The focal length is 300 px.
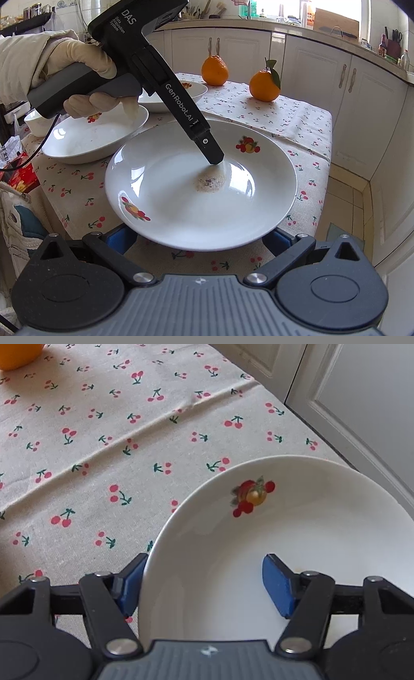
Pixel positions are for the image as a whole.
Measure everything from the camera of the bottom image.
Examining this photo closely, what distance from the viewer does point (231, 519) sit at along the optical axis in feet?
0.515

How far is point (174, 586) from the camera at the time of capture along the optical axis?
0.446ft

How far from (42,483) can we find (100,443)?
0.180 ft

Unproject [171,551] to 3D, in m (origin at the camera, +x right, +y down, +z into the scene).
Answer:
(-0.016, 0.018, 0.136)

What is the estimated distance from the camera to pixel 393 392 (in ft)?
1.806

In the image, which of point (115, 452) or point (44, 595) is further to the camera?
point (115, 452)

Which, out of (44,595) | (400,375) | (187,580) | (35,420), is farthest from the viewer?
(400,375)

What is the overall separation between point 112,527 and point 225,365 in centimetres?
20.0

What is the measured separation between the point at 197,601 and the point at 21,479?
157 millimetres

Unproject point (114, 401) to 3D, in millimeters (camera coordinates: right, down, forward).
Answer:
(-80, -95, 236)

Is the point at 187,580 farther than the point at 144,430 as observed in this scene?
No

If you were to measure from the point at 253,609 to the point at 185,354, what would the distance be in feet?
0.834

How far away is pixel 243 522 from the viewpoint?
160 millimetres

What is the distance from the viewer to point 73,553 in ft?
0.567

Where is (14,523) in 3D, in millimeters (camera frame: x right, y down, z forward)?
(-134, 10, 175)

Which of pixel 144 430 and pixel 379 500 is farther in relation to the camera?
pixel 144 430

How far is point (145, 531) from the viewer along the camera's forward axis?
186 millimetres

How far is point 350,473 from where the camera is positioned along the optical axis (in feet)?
0.540

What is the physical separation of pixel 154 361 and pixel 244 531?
197 millimetres

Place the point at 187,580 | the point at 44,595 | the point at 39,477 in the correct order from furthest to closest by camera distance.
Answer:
the point at 39,477
the point at 187,580
the point at 44,595

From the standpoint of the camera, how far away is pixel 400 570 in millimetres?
157

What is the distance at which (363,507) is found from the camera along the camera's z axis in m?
0.168

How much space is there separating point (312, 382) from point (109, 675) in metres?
0.854
